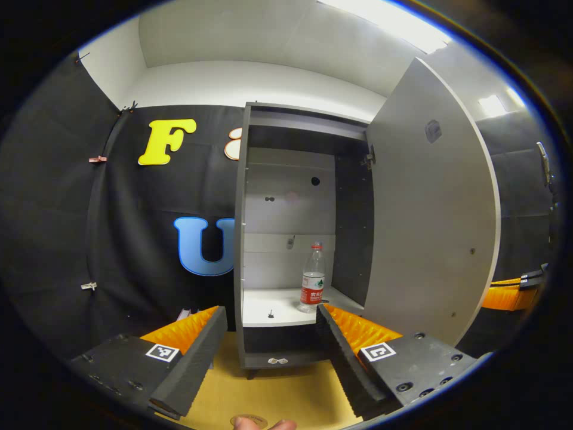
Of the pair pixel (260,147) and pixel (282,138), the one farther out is pixel (260,147).
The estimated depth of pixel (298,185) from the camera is 73.4 cm.
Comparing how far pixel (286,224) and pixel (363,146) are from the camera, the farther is pixel (286,224).
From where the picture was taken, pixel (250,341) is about 55.0 cm away.
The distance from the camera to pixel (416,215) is 33.6 cm.
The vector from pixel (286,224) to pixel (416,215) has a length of 46.5 cm.
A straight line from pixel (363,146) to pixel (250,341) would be 85.5 cm long.
